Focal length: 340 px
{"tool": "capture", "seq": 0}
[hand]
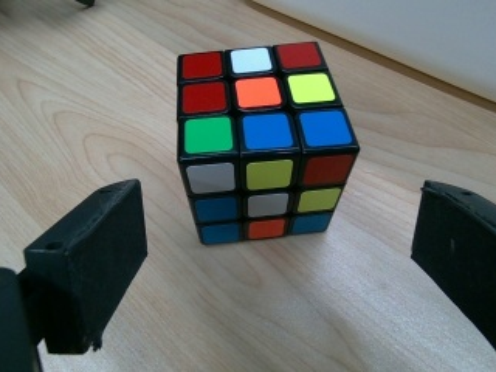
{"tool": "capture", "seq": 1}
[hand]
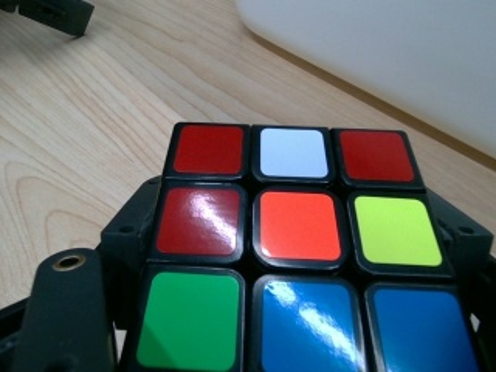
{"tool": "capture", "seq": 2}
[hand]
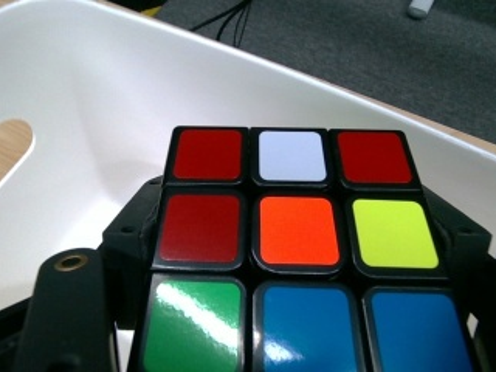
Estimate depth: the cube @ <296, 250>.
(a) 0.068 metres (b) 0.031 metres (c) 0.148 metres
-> (a)
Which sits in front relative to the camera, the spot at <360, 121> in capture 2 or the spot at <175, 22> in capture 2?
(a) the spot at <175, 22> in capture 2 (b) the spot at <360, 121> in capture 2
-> (b)
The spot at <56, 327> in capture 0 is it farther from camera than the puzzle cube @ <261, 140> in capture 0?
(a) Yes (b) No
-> (b)
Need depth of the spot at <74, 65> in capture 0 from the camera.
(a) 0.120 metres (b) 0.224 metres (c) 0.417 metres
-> (b)
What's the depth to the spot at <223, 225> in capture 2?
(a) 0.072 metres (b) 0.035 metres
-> (a)
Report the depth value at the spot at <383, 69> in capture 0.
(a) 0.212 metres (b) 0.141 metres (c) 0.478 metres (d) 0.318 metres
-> (a)
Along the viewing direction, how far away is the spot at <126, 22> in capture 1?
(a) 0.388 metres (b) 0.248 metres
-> (b)
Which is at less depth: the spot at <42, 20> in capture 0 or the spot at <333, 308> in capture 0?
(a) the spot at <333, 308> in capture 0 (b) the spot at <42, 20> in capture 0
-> (a)
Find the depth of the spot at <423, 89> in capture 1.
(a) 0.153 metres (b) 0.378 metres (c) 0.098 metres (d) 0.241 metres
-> (a)
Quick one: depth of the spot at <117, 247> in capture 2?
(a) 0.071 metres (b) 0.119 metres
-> (a)
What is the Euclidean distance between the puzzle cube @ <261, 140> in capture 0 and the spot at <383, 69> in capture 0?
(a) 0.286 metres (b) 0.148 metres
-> (b)
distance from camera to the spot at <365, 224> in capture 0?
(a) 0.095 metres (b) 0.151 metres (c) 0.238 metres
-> (b)
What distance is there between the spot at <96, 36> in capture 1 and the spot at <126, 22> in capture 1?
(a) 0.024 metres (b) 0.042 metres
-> (a)
